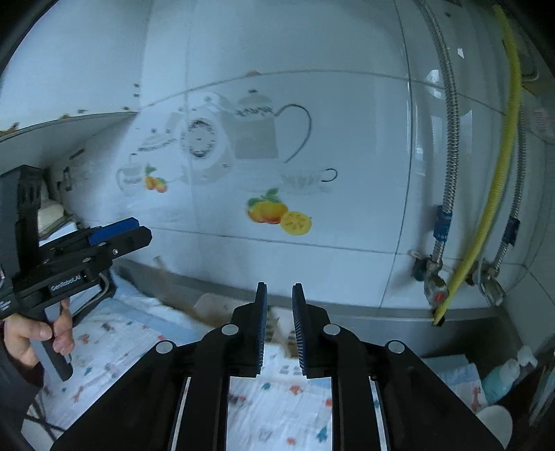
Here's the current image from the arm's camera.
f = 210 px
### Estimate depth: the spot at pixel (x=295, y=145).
0.263 meters

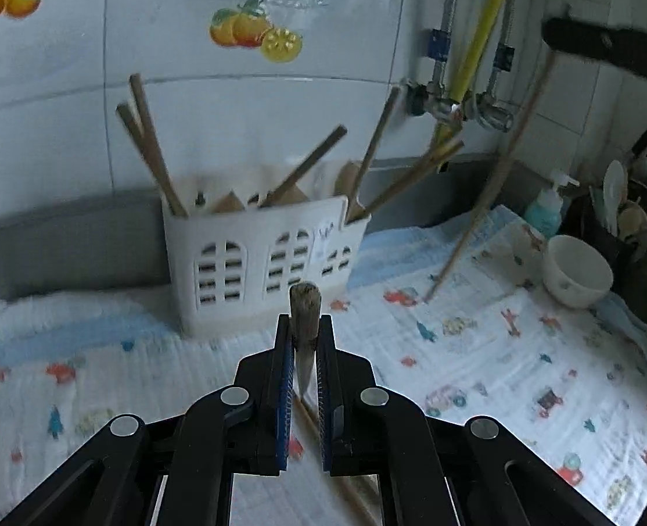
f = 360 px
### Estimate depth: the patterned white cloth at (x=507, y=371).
0.342 meters

